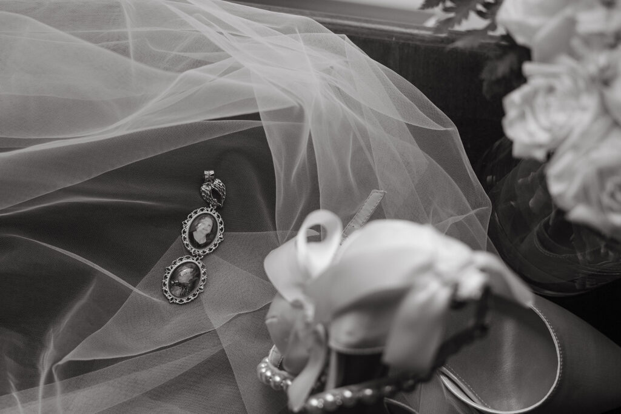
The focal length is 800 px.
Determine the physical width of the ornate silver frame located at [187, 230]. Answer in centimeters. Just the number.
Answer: 2.3
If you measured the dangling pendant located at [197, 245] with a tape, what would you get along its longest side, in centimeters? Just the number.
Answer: 6.8
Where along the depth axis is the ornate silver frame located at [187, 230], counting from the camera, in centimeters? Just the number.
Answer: 42.4
